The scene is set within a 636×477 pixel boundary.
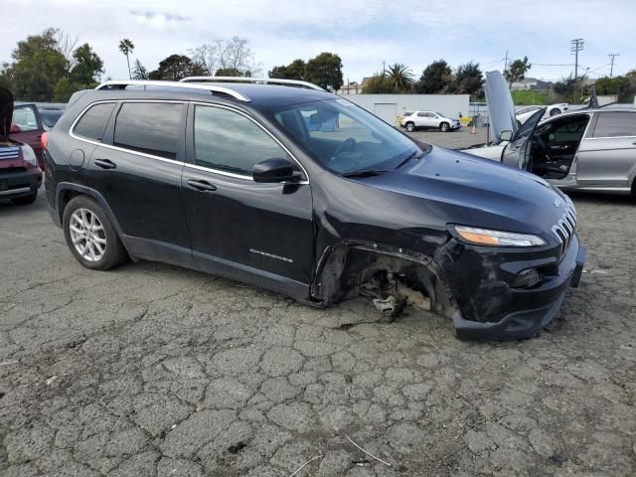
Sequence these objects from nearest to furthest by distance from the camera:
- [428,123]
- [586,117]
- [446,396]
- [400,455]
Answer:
[400,455]
[446,396]
[586,117]
[428,123]

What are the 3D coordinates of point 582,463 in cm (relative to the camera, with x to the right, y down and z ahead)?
(120, 102, 229)

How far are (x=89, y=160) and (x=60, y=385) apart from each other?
2.20m

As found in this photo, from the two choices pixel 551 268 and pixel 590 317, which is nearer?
pixel 551 268

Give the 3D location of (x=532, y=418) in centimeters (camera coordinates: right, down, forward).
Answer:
(111, 93, 261)

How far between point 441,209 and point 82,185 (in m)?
3.25

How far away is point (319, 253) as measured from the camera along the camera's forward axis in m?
3.43

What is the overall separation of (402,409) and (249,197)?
70.7 inches

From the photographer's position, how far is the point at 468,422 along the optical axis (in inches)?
102

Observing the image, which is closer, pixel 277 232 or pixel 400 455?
pixel 400 455

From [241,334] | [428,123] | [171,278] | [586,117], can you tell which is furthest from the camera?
[428,123]

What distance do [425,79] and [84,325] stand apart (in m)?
74.7

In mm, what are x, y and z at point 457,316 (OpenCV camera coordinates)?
(888, 496, 3209)

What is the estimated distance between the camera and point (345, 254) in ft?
11.5

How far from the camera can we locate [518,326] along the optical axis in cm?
313

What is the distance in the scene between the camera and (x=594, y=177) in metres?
7.63

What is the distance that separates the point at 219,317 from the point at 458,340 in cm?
174

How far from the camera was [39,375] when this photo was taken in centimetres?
311

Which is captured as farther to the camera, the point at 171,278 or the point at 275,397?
the point at 171,278

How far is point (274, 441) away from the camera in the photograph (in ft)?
8.16

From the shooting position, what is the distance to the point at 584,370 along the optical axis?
3.02m

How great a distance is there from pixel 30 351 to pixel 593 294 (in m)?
4.26

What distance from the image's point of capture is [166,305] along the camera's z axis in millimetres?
4043
